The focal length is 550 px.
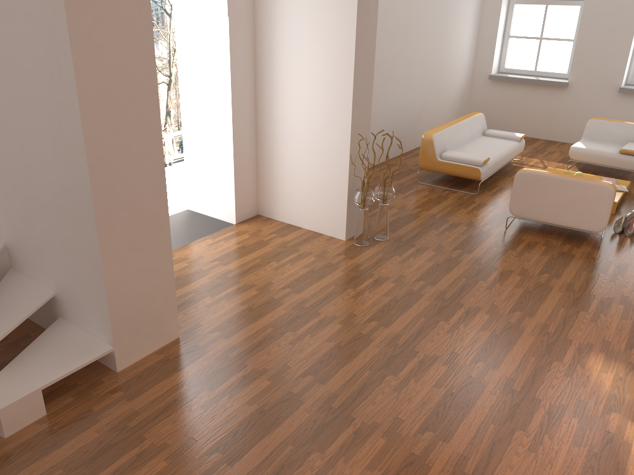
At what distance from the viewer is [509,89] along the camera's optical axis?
9741 millimetres

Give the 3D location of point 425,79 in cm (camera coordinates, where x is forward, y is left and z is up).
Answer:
(847, -167, 244)

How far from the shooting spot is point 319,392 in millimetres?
3272

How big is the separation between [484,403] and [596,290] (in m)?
1.94

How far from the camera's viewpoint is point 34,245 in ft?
11.5

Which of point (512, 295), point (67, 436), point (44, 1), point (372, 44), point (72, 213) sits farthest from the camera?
point (372, 44)

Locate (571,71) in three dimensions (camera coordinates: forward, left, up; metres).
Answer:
(9.08, -4.21, 2.75)

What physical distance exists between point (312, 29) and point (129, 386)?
3308mm

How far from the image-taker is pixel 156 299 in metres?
3.51

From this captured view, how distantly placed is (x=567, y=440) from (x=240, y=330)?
2.14 metres

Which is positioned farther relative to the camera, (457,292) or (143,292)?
(457,292)

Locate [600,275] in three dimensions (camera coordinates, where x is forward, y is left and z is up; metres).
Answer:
(4.80, -2.48, -0.33)

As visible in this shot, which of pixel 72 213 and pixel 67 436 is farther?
pixel 72 213

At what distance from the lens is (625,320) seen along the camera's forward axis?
4.12 metres

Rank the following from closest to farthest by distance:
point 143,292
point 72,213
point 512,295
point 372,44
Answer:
1. point 72,213
2. point 143,292
3. point 512,295
4. point 372,44

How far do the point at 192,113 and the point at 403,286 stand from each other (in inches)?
109

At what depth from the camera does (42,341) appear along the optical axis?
132 inches

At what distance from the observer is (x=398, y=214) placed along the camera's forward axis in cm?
606

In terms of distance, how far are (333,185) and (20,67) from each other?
2902 millimetres

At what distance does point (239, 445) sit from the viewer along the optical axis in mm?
2868

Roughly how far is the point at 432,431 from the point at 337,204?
2689 mm

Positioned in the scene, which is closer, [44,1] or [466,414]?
[44,1]

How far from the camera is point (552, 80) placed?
30.3 ft
